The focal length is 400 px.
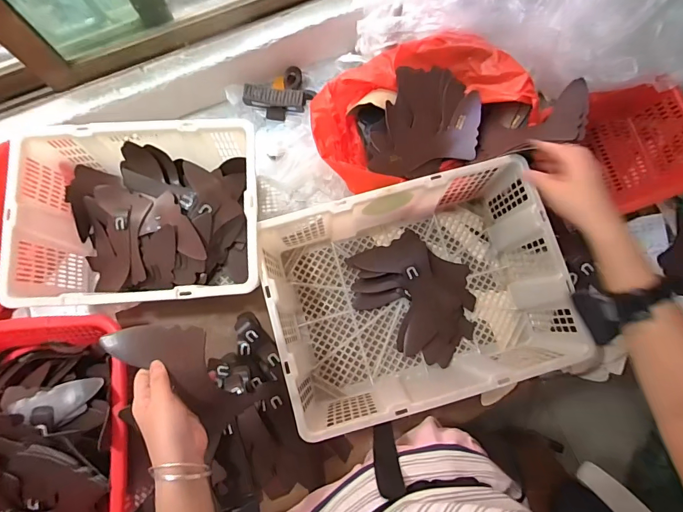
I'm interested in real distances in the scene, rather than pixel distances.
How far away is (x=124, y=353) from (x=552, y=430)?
1.507 metres

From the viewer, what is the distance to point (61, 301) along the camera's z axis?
61.6cm

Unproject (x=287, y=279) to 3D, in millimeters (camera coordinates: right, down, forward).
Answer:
(-105, 46, 796)

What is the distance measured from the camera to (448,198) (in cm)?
77.9

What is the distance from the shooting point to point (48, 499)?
64.7cm

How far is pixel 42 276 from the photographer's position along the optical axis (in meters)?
0.687

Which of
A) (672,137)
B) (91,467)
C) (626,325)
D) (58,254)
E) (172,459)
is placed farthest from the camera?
(672,137)

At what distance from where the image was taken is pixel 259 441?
72.6 centimetres

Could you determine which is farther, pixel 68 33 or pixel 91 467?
pixel 68 33

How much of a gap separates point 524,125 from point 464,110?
11.8 centimetres

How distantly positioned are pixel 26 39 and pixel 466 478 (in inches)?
34.65

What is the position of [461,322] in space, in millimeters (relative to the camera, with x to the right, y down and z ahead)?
(233, 129, 785)

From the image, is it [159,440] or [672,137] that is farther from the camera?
[672,137]

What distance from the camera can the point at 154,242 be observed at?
72.8 centimetres

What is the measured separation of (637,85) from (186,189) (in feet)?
2.796

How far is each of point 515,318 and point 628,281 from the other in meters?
0.349

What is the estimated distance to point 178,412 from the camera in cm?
43.5

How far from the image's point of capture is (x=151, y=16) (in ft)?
2.361

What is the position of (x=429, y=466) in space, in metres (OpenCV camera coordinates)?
(0.107, 0.257, 0.493)

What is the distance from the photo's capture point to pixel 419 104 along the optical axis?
0.760m

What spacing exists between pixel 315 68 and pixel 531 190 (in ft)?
1.714

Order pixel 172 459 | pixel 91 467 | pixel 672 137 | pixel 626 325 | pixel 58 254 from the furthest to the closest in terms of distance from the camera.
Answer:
pixel 672 137
pixel 58 254
pixel 91 467
pixel 626 325
pixel 172 459

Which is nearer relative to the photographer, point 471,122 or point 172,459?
point 172,459
